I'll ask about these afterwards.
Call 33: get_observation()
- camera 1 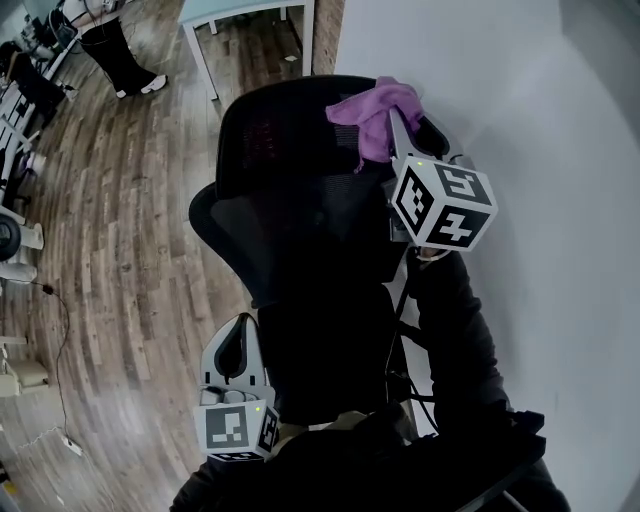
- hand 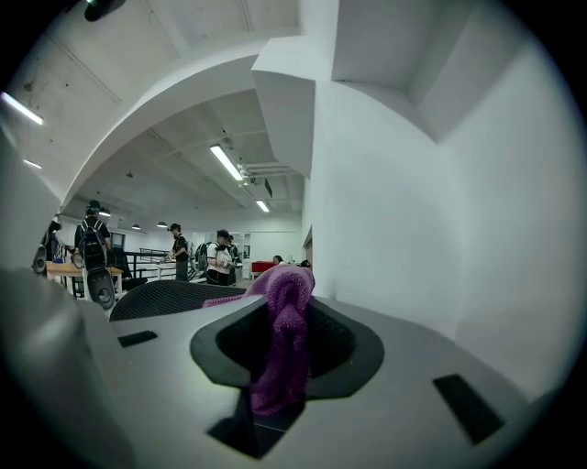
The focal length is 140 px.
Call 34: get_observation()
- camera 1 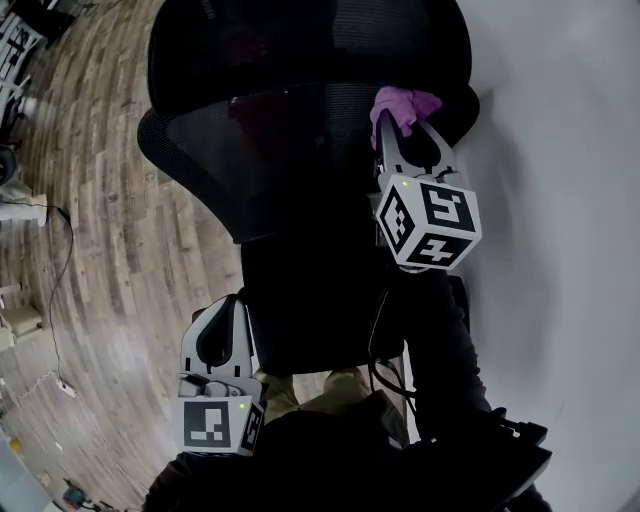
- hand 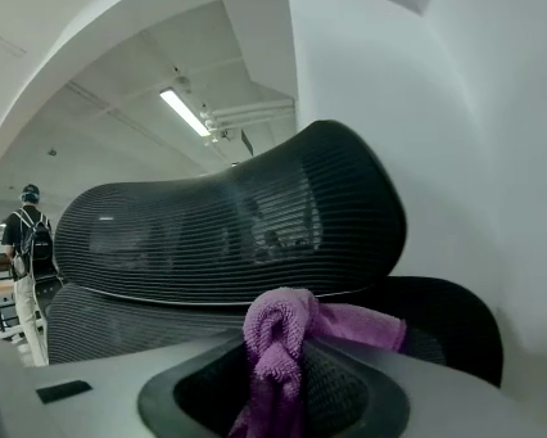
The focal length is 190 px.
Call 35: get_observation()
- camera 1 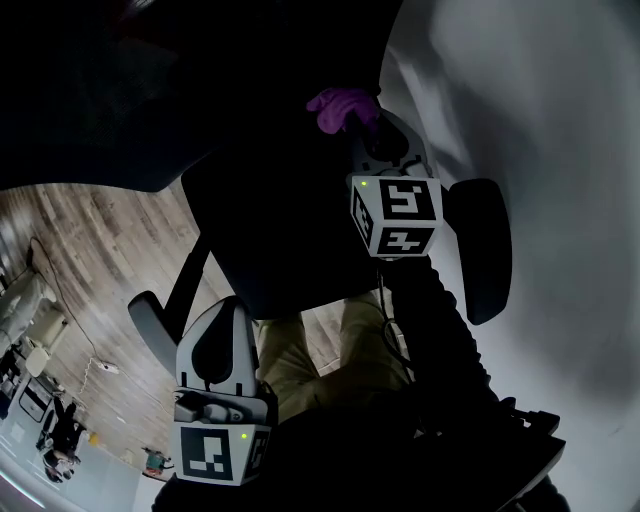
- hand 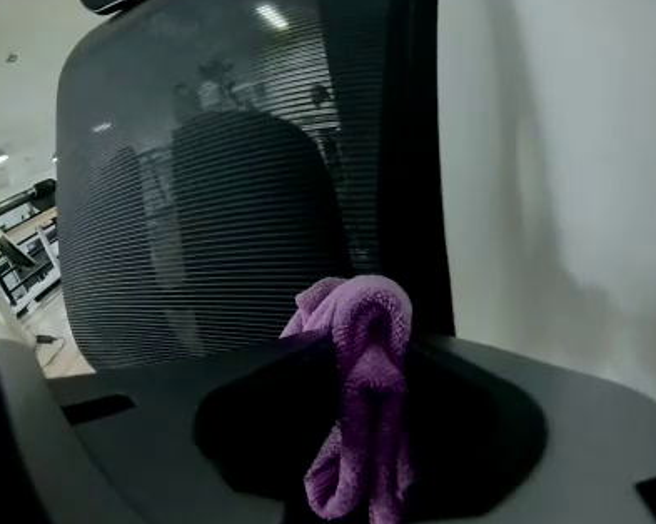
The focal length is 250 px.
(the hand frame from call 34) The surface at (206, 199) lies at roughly 0.2 m from the camera.
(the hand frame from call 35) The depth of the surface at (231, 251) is 0.2 m.
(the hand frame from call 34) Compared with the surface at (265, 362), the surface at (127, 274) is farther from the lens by 0.1 m.
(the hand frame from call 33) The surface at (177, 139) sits 2.0 m from the camera.
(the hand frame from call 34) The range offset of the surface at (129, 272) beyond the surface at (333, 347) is 0.1 m.
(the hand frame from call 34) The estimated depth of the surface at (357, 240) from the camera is 0.1 m.
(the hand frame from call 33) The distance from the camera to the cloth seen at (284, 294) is 0.1 m.
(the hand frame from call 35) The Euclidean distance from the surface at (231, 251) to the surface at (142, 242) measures 0.1 m.
